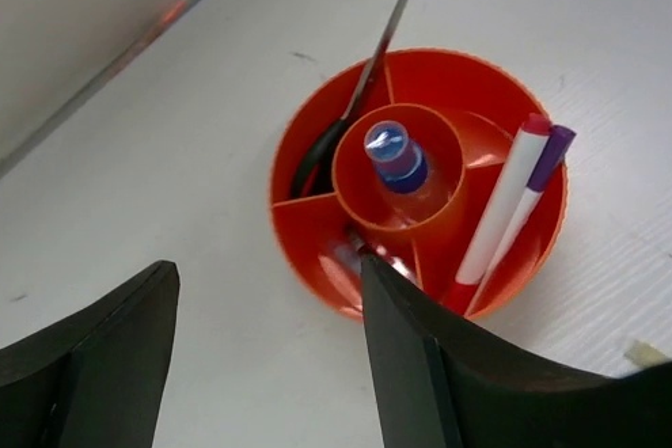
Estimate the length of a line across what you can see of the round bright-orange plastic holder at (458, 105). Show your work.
Physical size ≈ 14.5 cm
Opposite edges: (318, 295), (455, 52)
Size in the image = √((455 − 318)² + (295 − 52)²) = 279 px
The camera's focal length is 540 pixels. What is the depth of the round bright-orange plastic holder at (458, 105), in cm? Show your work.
Distance from the camera = focal length × physical size / size in the image = 540 × 14.5 / 279 = 28.1 cm
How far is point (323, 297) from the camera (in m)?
0.269
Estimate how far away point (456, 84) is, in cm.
29.3
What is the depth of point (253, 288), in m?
0.390
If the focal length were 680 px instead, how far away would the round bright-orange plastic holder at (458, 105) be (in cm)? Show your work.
Distance from the camera = focal length × physical size / size in the image = 680 × 14.5 / 279 = 35.3 cm
